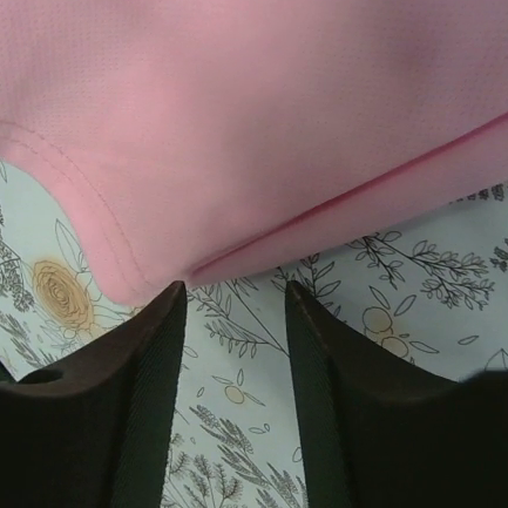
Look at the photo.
Depth of the pink cloth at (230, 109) from the viewer? Measure in centimetres. Answer in a sentence.
Its depth is about 12.3cm.
